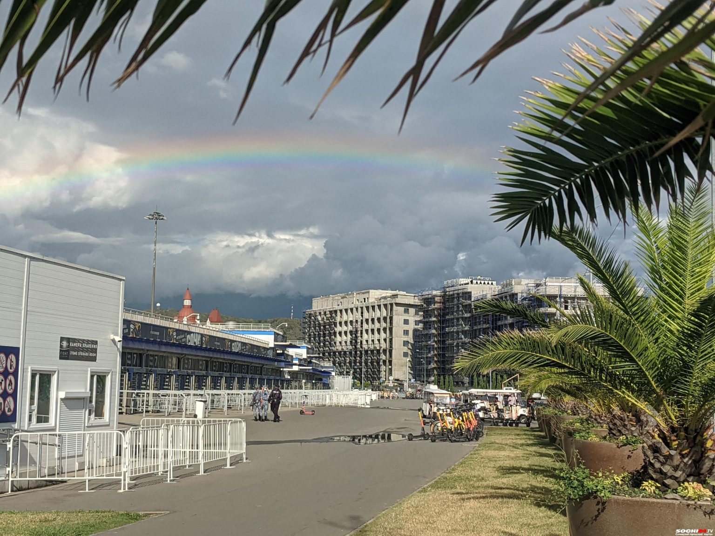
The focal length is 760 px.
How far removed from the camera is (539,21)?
1.30 meters

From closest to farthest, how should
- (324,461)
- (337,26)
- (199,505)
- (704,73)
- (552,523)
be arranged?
1. (337,26)
2. (704,73)
3. (552,523)
4. (199,505)
5. (324,461)

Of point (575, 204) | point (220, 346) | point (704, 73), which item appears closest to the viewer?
point (704, 73)

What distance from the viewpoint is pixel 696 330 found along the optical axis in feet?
23.3

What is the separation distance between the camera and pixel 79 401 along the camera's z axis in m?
17.5

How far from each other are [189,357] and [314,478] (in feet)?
115

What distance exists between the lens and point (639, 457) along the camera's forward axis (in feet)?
37.7

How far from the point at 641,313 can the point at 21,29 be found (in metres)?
8.12

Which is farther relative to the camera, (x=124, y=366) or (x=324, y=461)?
(x=124, y=366)

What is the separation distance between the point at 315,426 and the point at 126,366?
487 inches

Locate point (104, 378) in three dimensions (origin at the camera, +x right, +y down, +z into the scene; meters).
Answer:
(-6.27, 2.73, 18.91)

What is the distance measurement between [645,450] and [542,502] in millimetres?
4287

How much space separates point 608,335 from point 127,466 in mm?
9577

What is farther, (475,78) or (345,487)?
(345,487)

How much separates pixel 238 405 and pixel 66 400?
90.8 feet

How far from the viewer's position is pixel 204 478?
15.5m

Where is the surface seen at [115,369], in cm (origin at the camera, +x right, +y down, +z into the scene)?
(-611, 255, 1919)

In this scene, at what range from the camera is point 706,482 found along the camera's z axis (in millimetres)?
7555

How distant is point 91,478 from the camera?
13688 millimetres

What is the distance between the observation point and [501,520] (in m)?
10.2

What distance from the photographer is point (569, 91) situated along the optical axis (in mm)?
3871

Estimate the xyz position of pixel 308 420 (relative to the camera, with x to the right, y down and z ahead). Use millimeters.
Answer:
(-2415, 7498, 37438)

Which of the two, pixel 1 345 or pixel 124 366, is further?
pixel 124 366
